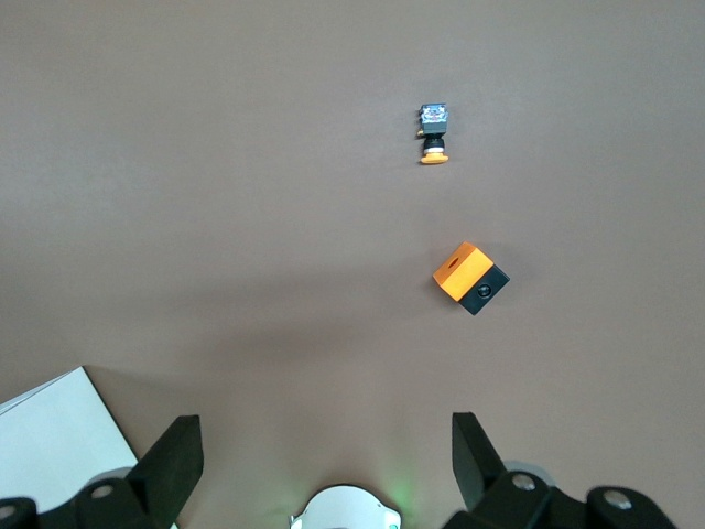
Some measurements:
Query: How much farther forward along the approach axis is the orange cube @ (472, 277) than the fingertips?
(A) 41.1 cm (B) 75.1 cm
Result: A
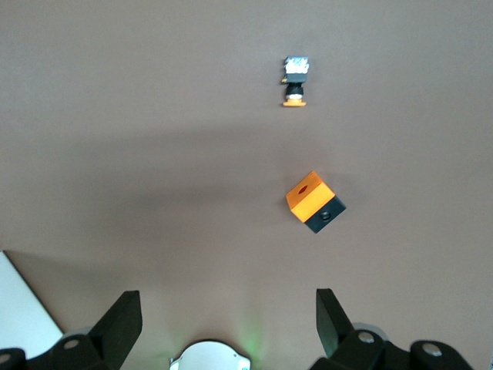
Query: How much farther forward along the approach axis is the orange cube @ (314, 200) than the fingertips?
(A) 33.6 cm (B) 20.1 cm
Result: A
